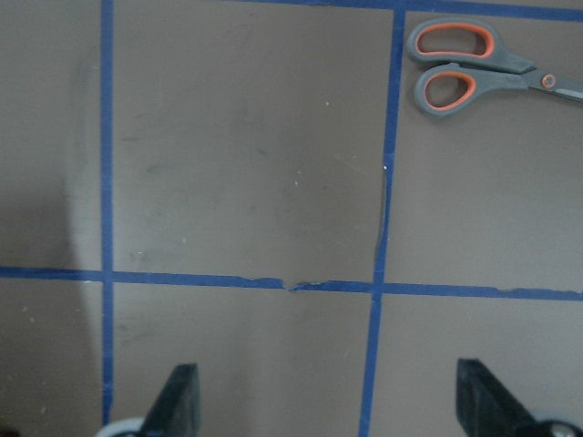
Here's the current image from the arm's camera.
Approach-axis distance from fingertips to the handle at pixel (496, 58), please.
A. 402 mm
B. 201 mm
B
Which direction and how far sideways to align the fingertips with the handle at pixel (496, 58)?
A. 151 mm right
B. 151 mm left
A
In the robot's wrist image, does the tool tip move up or down to aim at the handle at pixel (496, 58)?
A. up
B. down
A
